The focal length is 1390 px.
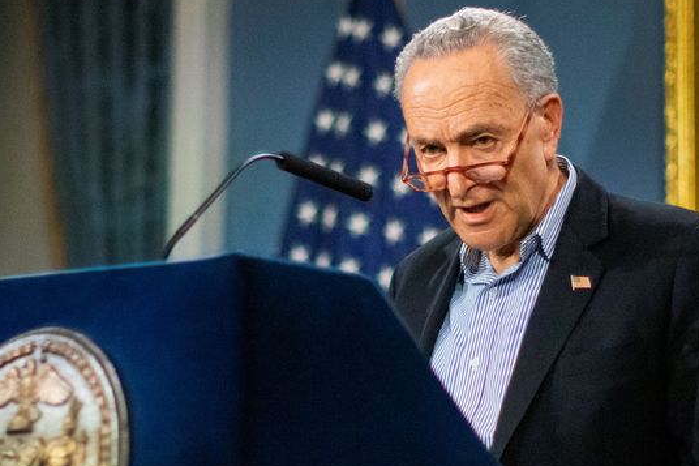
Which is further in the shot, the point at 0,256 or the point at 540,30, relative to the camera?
the point at 0,256

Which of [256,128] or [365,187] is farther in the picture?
[256,128]

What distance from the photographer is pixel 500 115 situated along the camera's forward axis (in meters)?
2.35

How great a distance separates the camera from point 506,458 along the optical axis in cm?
205

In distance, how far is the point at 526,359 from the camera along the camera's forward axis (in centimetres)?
210

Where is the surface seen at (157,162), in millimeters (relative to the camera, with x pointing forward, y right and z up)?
(5616, -774, 283)

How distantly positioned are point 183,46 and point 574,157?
5.85 feet

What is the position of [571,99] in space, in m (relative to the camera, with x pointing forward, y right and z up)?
(4.84, 0.77, 0.46)

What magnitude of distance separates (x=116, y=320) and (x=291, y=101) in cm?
440

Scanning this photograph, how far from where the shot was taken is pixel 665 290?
2.14m

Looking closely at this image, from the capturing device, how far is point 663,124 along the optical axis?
4610mm

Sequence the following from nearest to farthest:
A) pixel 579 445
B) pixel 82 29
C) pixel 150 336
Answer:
pixel 150 336, pixel 579 445, pixel 82 29

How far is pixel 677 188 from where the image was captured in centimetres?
442

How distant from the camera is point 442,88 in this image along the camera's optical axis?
7.66ft

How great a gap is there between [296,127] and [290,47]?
0.33m

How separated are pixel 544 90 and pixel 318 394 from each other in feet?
4.49

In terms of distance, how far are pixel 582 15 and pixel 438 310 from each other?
2673 mm

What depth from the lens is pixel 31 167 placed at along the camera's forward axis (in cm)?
609

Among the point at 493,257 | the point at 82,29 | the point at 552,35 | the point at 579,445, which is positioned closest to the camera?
the point at 579,445

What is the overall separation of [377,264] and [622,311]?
2.88 m

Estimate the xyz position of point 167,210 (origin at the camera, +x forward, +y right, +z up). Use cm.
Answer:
(557, -73, 9)

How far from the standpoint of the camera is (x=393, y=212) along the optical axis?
501 centimetres

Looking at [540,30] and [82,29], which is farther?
[82,29]
